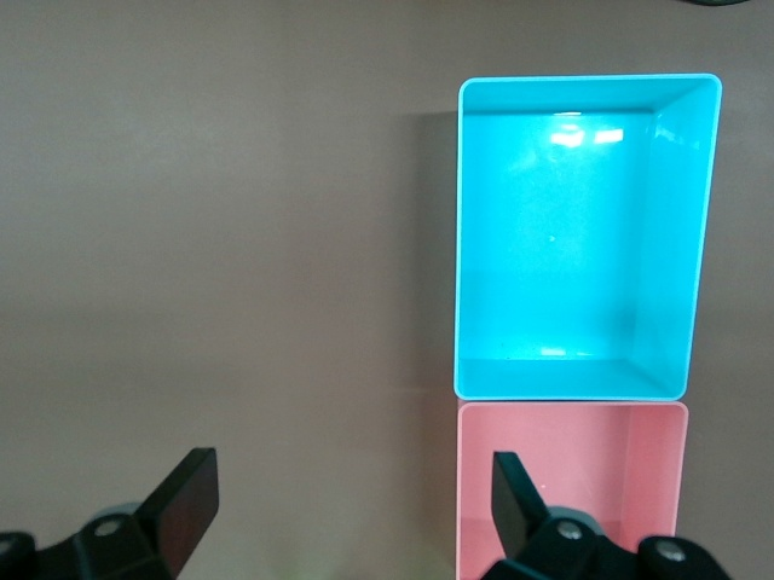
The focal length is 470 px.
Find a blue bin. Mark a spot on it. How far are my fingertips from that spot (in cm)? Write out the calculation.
Where the fingertips would meet: pixel (359, 462), depth ≈ 16.4 cm
Blue bin: pixel (584, 172), depth ≈ 54.3 cm
Forward = object depth - fingertip depth = 54.3 - 16.4 = 37.9 cm
Right of the fingertips ≈ 23.8 cm
Down from the fingertips ≈ -20.0 cm
Total distance = √(forward² + right² + down²) = √(37.9² + 23.8² + (-20.0)²) = 49.0 cm
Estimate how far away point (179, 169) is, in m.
0.562
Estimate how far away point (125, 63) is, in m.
0.541
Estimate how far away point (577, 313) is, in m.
0.574
